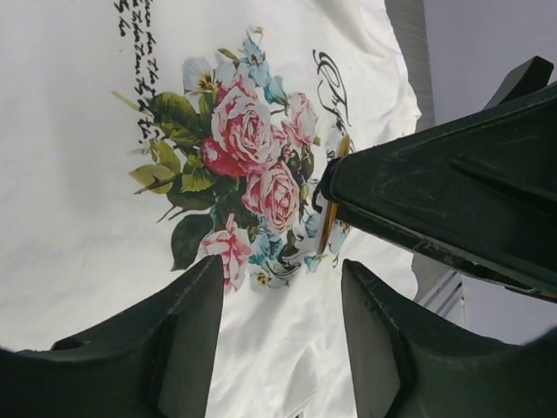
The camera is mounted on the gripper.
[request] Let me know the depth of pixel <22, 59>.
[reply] About 207 millimeters.
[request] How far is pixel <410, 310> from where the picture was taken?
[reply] About 95 millimeters.
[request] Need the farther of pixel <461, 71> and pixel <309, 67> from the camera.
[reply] Pixel <461, 71>.
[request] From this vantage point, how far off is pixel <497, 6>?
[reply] About 629 millimeters.
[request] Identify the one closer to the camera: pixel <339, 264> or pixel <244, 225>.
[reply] Pixel <244, 225>.
